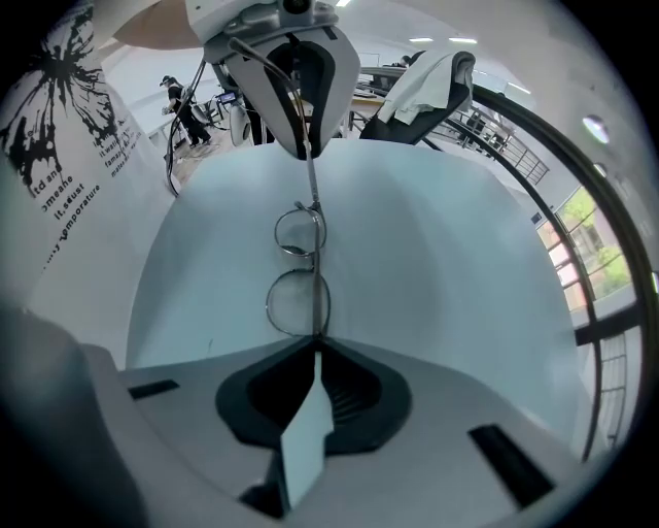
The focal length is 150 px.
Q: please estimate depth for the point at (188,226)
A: approx. 17.5 cm
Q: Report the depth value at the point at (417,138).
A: approx. 42.2 cm
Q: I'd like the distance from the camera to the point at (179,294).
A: approx. 13.1 cm
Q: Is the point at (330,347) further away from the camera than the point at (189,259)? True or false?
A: false
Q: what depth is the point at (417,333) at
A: approx. 11.7 cm
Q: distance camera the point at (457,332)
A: approx. 11.5 cm
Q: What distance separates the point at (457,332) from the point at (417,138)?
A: approx. 63.8 cm
